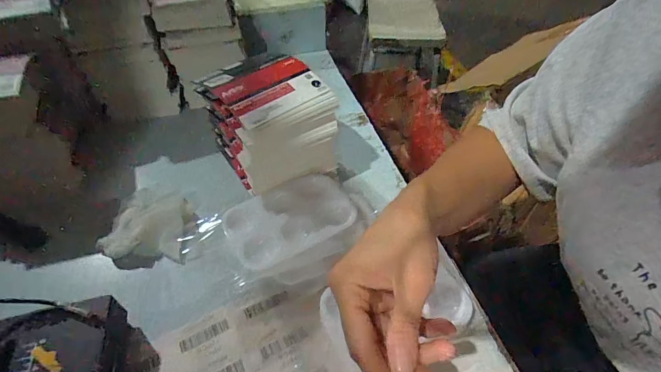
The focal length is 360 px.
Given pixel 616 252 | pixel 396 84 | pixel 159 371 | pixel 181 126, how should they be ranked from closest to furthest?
pixel 616 252, pixel 159 371, pixel 181 126, pixel 396 84

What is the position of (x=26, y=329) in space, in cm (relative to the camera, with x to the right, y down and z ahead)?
(-22.8, 10.8, 27.0)

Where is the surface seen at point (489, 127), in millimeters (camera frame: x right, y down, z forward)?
(158, -58, 356)

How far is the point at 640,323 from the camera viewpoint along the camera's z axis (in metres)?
0.230

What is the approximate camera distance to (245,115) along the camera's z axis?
334mm

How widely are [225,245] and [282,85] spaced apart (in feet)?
0.546

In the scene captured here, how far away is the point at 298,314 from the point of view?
0.330m

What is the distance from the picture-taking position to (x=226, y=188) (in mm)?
439

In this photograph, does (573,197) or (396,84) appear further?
(396,84)

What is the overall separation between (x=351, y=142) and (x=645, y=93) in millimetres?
336

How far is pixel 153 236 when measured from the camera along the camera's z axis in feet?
1.253

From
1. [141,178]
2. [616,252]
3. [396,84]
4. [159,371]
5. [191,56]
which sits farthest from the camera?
[396,84]

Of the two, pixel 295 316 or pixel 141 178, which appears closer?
pixel 295 316

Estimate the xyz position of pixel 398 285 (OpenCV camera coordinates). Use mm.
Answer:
(42, 61, 219)

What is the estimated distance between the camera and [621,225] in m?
0.233

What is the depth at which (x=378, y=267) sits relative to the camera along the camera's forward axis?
0.222 meters

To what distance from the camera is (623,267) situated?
9.29 inches

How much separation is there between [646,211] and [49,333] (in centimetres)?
42.7

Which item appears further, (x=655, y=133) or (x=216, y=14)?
(x=216, y=14)

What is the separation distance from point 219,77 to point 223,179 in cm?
13.0

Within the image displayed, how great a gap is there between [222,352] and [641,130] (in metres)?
0.346

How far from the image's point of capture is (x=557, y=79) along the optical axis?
0.279 metres

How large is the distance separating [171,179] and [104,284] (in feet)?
0.467
